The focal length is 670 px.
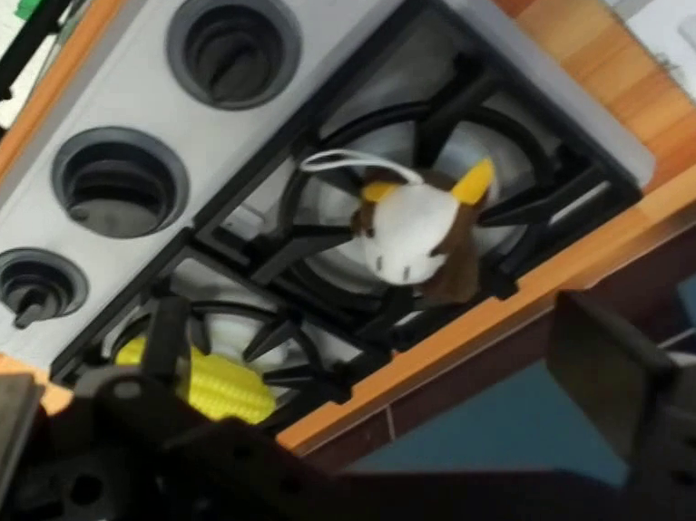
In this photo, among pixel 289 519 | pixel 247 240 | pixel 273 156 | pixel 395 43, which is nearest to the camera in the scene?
pixel 289 519

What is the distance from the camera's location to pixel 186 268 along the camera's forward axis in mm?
313

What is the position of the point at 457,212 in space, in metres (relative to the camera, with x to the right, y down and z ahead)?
(0.043, -0.019, 0.273)

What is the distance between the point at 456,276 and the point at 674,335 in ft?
0.34

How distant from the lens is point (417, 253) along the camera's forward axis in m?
0.28

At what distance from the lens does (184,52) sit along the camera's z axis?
234 millimetres

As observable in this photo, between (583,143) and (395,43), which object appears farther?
(583,143)

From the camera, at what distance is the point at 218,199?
28.6 centimetres

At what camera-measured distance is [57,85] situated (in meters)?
0.25

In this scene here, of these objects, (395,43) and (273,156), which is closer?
(395,43)

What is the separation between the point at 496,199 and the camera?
293mm

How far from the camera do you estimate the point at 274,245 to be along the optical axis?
0.30 metres

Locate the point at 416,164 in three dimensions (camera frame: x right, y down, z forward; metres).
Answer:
(0.027, -0.038, 0.270)

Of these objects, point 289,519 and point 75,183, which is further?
point 75,183

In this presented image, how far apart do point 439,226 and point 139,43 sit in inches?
5.31

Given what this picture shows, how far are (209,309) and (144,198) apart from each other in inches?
2.86

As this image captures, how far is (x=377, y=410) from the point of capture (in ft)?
1.43

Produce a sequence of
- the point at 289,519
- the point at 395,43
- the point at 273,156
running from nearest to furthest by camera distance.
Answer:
the point at 289,519, the point at 395,43, the point at 273,156

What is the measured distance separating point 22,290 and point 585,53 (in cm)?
26.5

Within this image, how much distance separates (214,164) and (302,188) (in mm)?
38

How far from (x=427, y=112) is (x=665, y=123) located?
4.33 inches

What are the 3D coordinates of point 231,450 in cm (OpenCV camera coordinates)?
(-1.6, 2.6, 8.9)

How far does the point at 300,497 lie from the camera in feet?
0.27
